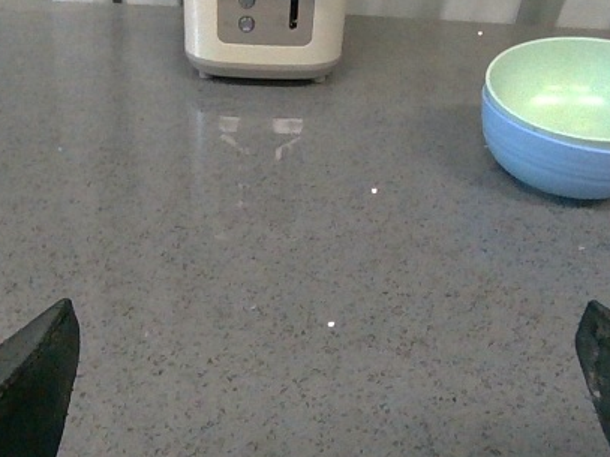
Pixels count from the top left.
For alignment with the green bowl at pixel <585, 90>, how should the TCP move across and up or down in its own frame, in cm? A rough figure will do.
right 24 cm, down 9 cm
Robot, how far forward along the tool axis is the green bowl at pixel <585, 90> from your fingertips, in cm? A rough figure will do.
36 cm
